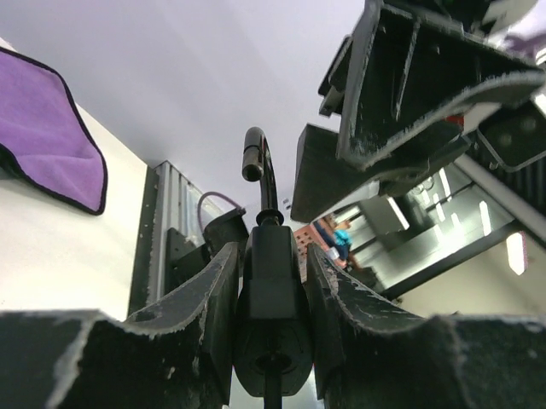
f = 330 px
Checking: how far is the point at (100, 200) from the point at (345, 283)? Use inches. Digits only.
18
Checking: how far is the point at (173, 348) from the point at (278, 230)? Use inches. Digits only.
3
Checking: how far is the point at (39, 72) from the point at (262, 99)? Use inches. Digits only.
15
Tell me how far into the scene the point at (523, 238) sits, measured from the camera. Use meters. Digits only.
3.60
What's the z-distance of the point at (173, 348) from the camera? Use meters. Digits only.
0.05
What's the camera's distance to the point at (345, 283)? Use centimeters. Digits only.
9
